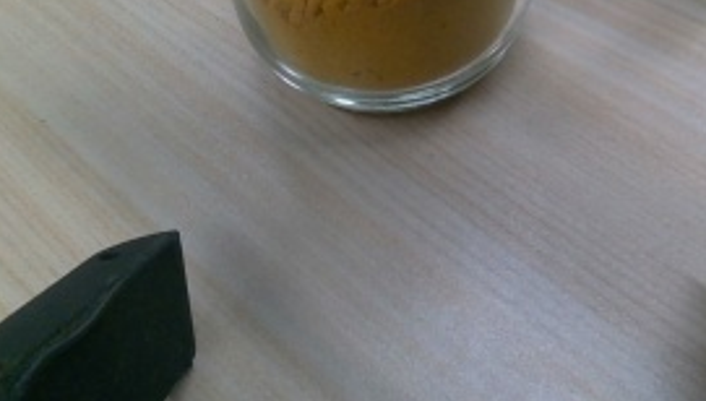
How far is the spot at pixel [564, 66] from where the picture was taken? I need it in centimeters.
approximately 11.8 cm
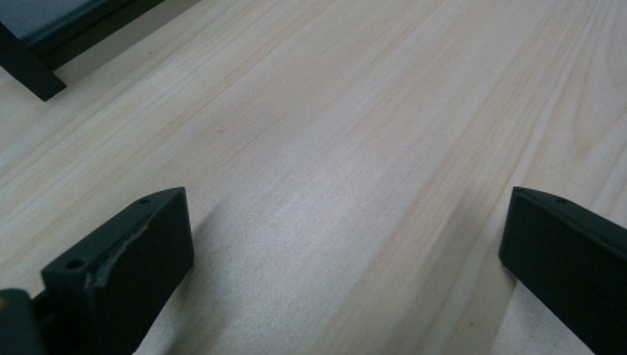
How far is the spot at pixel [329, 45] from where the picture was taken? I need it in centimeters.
approximately 16.2 cm
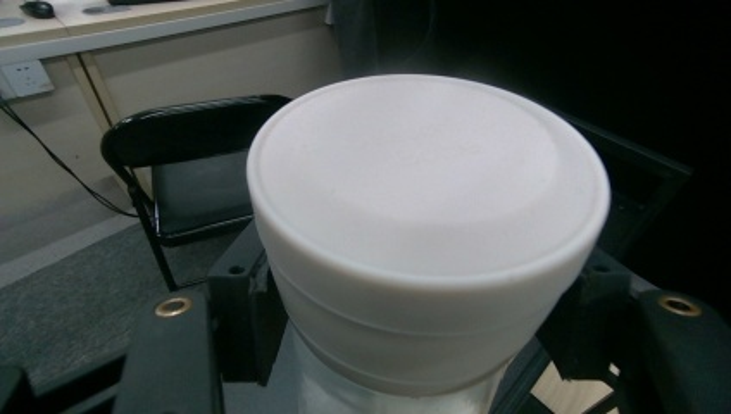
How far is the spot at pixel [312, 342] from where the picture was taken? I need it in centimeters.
approximately 6.6 cm
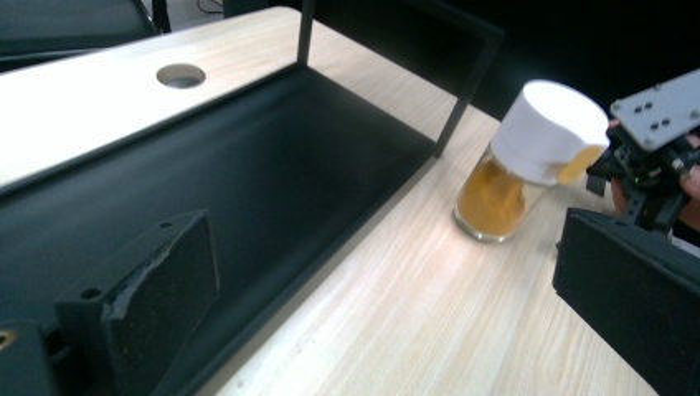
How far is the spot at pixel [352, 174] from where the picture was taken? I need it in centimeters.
approximately 31.5 cm
